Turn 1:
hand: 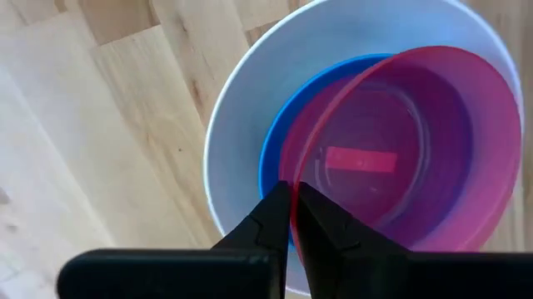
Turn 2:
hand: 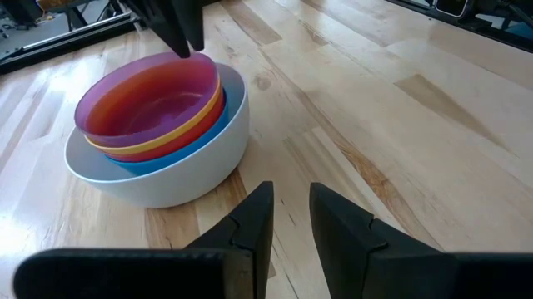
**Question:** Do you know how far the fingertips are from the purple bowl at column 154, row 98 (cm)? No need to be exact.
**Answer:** 22 cm

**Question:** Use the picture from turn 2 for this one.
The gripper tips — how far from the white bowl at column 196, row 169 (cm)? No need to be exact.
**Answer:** 11 cm

